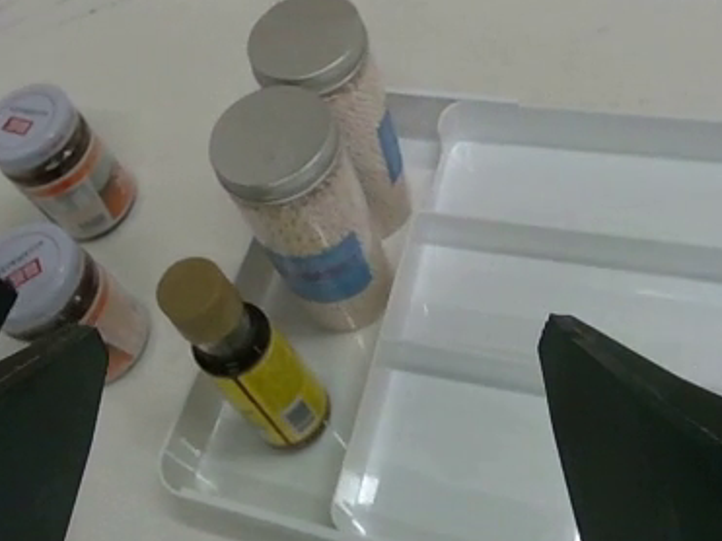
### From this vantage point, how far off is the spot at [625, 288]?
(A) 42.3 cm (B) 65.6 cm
A

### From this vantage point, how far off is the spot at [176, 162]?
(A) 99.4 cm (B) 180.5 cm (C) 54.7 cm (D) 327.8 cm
C

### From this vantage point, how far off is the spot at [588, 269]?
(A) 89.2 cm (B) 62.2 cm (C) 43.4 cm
C

